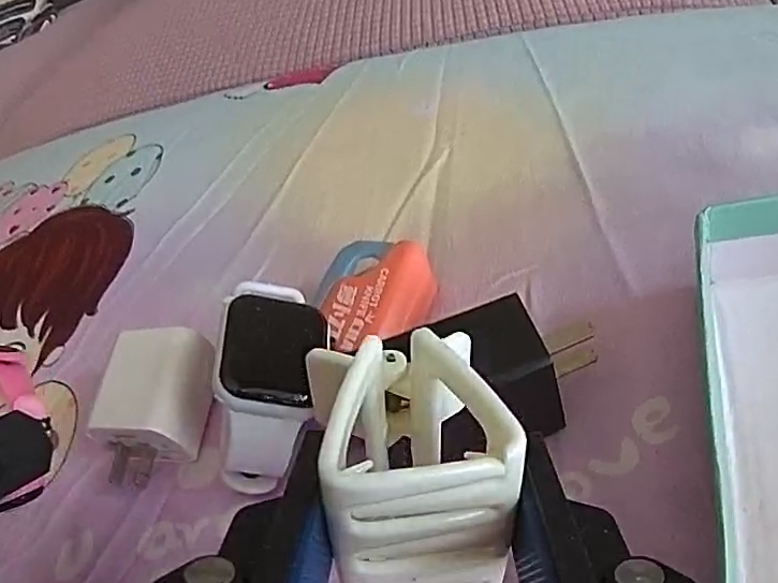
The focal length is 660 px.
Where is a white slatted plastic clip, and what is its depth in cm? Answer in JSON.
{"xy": [424, 534], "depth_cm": 10.3}
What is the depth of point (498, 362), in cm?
16.2
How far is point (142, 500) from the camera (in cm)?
21.0
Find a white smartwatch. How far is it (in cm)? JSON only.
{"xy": [269, 331], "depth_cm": 18.5}
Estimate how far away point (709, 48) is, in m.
0.281
